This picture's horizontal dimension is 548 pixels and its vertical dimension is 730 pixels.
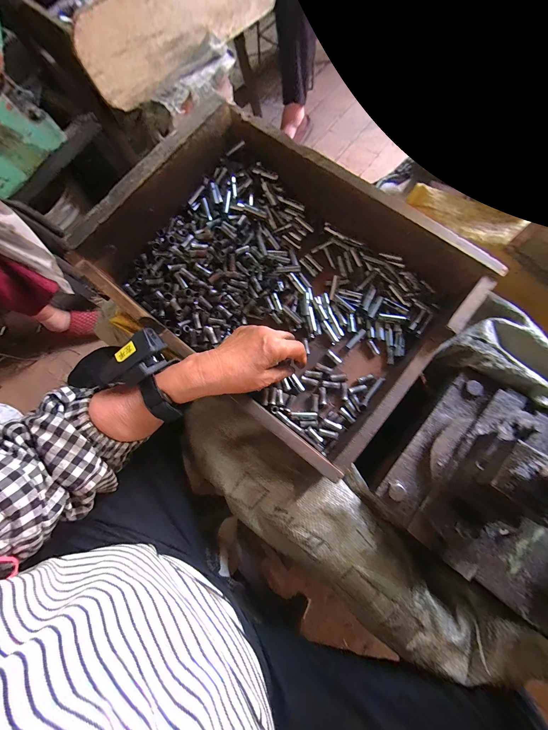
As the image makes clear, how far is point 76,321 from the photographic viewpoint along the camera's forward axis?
2.865ft

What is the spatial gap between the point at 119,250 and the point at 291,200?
27.9 centimetres

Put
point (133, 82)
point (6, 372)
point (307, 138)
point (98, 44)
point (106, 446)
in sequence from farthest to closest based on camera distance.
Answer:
1. point (307, 138)
2. point (6, 372)
3. point (133, 82)
4. point (98, 44)
5. point (106, 446)

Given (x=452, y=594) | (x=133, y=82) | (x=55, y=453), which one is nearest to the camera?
(x=55, y=453)

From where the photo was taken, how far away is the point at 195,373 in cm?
27.4

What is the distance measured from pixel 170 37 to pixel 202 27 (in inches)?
3.32

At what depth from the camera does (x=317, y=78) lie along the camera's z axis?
3.746ft

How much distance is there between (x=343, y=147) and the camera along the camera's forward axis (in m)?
1.00

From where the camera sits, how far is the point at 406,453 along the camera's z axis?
328mm

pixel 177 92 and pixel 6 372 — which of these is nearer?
pixel 177 92

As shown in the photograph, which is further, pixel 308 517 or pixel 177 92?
pixel 177 92

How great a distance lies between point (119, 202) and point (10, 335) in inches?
40.68

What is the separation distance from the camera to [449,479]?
294 millimetres

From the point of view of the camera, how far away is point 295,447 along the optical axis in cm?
32.1

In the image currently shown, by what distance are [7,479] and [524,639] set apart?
517 mm

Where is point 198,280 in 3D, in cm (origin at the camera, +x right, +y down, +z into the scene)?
(-10.9, -12.2, 37.1)

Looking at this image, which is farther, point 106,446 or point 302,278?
point 302,278

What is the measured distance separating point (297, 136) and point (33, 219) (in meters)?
0.94

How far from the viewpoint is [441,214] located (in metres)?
0.45

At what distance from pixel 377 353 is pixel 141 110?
855 mm

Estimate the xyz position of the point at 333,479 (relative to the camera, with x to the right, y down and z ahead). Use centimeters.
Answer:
(7.1, 13.8, 31.0)

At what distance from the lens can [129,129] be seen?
0.71 meters

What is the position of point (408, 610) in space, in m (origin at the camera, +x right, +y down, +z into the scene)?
(0.159, 0.290, 0.304)
